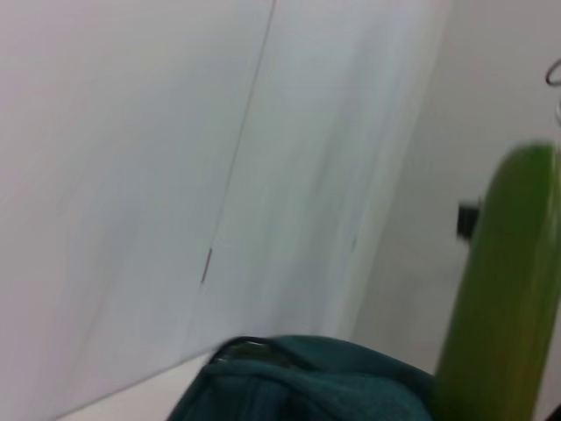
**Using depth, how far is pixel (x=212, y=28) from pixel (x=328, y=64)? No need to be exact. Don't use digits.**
Thirty-one centimetres

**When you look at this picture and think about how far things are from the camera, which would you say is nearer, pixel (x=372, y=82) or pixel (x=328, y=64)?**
Pixel (x=328, y=64)

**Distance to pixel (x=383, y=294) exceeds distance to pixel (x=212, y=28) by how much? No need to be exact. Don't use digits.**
One hundred eight centimetres

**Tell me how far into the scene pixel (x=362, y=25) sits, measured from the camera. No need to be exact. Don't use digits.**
Eighty-five centimetres

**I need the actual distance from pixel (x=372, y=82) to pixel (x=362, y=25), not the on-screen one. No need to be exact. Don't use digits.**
Seventeen centimetres

